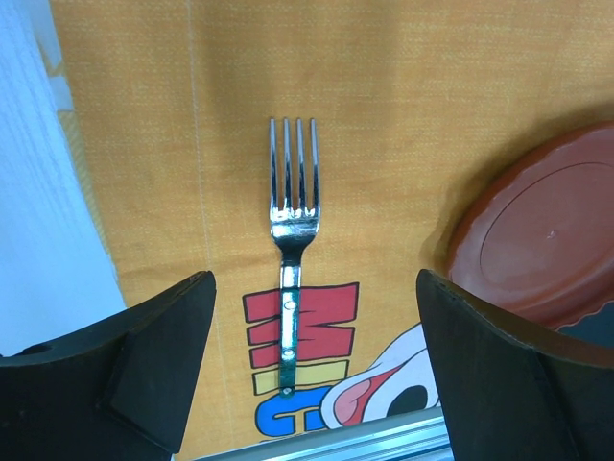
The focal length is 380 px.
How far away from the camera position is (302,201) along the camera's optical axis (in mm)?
187

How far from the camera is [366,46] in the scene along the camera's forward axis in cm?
16.0

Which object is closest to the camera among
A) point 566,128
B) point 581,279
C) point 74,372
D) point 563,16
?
point 74,372

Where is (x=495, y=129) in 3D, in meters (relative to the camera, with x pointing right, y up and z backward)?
(0.098, 0.054, -0.198)

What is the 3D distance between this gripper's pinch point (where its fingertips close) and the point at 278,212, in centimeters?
5.0

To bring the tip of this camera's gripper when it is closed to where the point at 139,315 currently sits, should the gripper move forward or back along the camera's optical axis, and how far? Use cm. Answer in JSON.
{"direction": "back", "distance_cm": 5.3}

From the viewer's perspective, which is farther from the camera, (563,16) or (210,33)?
(563,16)

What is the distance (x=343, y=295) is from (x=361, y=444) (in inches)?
8.77

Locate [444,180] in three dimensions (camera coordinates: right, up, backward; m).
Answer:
(0.075, 0.029, -0.210)

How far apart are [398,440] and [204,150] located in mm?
371

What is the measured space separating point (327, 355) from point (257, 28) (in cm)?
21.7

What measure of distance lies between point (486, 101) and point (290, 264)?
13.4 centimetres

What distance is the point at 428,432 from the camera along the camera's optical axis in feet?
1.322

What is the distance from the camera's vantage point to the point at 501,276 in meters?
0.266

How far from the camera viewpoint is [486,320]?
0.300 feet

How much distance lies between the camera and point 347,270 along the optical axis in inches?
9.07

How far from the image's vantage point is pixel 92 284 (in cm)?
19.3

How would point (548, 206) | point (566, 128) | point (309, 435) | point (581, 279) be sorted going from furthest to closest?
point (309, 435) > point (581, 279) > point (548, 206) > point (566, 128)

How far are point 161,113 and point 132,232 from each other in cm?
6.2

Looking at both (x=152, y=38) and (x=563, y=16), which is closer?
(x=152, y=38)

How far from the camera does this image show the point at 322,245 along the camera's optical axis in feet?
0.705

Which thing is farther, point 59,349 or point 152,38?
point 152,38

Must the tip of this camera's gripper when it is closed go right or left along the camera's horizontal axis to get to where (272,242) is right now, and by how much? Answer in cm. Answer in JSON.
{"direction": "left", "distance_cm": 2.2}

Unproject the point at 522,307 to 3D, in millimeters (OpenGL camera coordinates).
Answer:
(167, -61, -295)

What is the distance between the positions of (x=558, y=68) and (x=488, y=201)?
0.074 metres

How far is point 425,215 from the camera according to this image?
0.724ft

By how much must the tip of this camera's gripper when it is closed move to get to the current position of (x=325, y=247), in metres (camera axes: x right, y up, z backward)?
(0.007, 0.010, -0.067)
